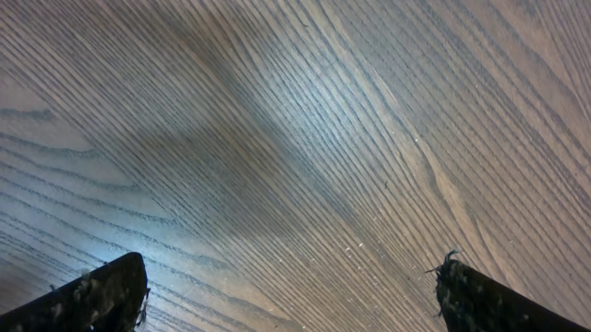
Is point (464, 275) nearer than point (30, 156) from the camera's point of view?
Yes

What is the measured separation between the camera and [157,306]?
20.9cm

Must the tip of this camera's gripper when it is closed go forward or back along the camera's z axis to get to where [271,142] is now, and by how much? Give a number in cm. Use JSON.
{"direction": "forward", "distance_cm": 10.3}

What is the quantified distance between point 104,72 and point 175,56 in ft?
0.13

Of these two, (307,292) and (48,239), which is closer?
(48,239)

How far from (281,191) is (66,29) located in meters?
0.15

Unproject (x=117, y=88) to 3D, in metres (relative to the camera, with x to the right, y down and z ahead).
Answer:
(-0.104, -0.046, 0.174)

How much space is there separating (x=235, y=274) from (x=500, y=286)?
0.578ft

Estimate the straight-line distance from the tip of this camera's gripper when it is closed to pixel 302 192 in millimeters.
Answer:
116

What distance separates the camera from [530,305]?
0.06 meters

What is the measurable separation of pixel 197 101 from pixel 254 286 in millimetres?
136

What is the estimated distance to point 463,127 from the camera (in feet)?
0.73

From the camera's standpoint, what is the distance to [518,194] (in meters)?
0.25

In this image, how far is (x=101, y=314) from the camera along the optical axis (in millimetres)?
75

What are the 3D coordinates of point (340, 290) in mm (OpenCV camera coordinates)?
(34, 97, 234)

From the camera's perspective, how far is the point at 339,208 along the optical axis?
0.22m

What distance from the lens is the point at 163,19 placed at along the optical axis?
17.1 cm

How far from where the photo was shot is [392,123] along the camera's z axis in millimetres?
211

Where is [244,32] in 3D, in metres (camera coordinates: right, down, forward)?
(-0.031, -0.081, 0.180)

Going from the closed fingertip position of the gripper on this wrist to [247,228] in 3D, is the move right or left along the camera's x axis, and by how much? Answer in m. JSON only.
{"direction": "left", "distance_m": 0.033}

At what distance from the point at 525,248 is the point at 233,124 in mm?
271

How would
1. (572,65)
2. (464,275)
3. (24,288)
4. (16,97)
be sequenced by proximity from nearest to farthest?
(464,275)
(16,97)
(24,288)
(572,65)

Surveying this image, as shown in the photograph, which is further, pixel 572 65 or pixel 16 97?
pixel 572 65

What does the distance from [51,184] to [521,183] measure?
33.9cm

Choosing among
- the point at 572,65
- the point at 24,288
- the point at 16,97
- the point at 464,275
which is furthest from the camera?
the point at 572,65

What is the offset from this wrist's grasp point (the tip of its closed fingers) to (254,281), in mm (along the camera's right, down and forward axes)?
(-30, 50, 123)

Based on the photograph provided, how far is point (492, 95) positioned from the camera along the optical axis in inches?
8.69
